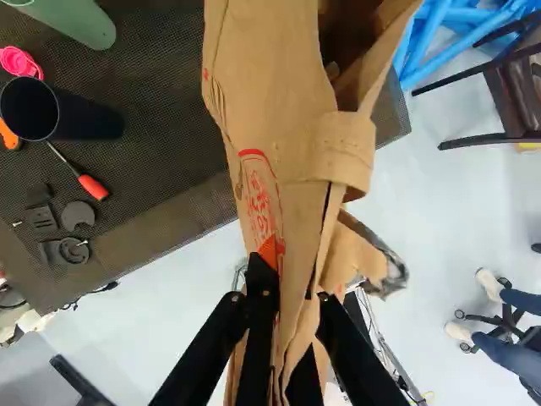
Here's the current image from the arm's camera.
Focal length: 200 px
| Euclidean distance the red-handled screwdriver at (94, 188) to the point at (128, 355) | 1.491 metres. |
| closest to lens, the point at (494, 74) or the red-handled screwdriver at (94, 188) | The red-handled screwdriver at (94, 188). |
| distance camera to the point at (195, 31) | 0.403 metres. |
